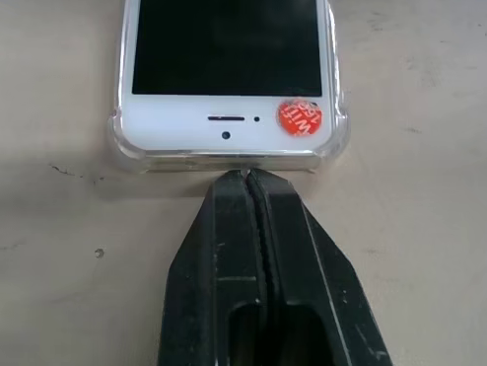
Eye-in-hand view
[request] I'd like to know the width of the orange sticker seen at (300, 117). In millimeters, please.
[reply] 11 millimeters
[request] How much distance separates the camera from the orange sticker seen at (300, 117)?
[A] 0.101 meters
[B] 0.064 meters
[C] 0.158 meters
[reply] A
